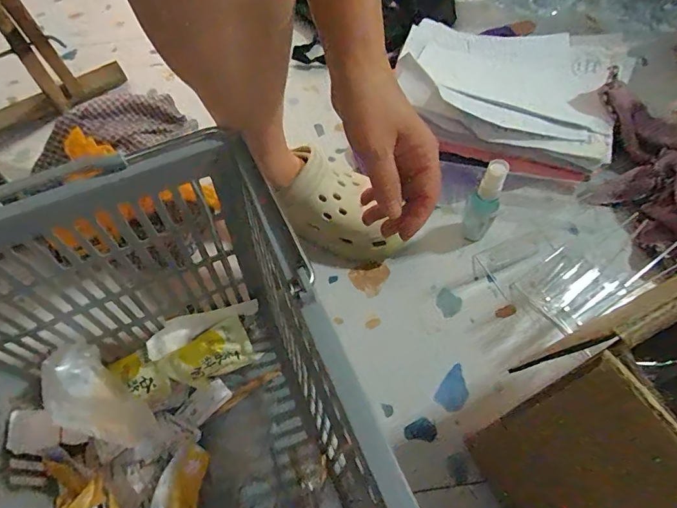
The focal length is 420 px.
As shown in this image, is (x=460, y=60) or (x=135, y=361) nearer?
(x=135, y=361)

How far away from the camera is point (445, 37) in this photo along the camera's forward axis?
0.663 m

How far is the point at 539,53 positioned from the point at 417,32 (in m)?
0.186

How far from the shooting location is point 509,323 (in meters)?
0.480

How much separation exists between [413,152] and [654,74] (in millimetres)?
555

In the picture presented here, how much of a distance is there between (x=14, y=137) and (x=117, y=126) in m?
0.216

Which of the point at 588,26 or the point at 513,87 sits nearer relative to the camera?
the point at 513,87

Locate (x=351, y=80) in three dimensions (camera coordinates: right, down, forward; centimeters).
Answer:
(0.9, -13.3, 33.0)

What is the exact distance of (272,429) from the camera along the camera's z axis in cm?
41.8

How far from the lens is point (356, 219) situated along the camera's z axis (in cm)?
49.0

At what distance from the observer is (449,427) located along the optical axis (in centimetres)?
42.5

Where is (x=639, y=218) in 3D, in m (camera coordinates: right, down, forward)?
(0.360, -0.042, 0.515)

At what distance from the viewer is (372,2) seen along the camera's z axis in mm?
314

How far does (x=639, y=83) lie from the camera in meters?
0.669

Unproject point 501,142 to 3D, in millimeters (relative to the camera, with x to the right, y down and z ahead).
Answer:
(213, -145, 561)

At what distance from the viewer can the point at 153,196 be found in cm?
44.7

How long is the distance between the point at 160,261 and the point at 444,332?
1.131 feet

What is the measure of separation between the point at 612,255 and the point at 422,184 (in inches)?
12.06

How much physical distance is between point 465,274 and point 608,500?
0.828ft

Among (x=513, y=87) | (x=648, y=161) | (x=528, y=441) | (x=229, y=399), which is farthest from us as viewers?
(x=513, y=87)

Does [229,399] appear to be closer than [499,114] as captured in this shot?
Yes

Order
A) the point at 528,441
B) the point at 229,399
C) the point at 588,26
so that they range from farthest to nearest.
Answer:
the point at 588,26 > the point at 229,399 > the point at 528,441

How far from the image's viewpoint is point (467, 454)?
41.0 centimetres
